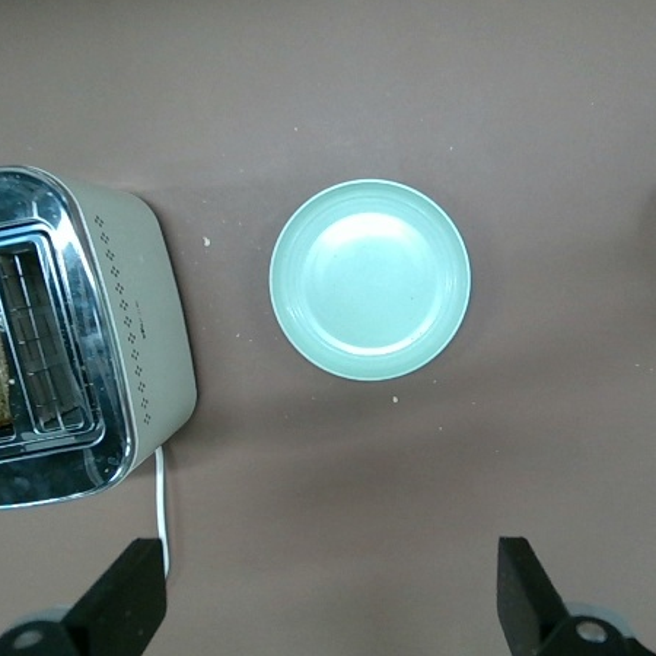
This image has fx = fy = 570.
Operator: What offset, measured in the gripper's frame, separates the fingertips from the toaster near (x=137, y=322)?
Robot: Move the gripper 178 millimetres to the left, 46 millimetres up and 299 millimetres forward.
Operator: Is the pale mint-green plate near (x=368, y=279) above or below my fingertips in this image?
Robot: The pale mint-green plate near (x=368, y=279) appears above the fingertips in the image.
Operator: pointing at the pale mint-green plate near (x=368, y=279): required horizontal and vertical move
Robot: Correction is 9 millimetres to the right and 83 millimetres up.
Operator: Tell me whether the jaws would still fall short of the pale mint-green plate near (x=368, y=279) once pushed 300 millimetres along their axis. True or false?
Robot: true
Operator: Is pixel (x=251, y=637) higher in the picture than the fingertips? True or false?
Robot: False.
